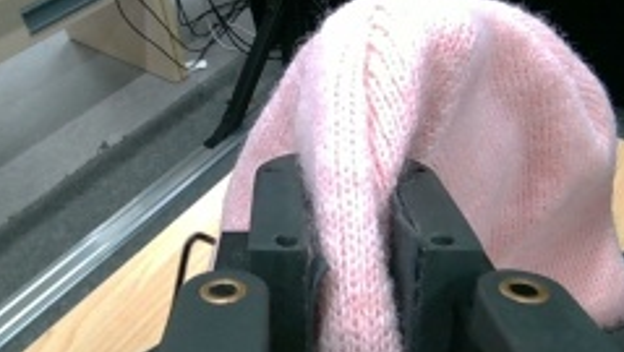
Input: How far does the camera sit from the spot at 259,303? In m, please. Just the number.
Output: 0.069
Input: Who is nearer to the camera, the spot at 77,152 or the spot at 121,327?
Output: spot at 121,327
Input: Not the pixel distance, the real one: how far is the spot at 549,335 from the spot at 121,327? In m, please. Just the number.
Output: 0.395
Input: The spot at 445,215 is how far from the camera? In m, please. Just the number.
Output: 0.088
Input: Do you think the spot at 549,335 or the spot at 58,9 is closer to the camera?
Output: spot at 549,335
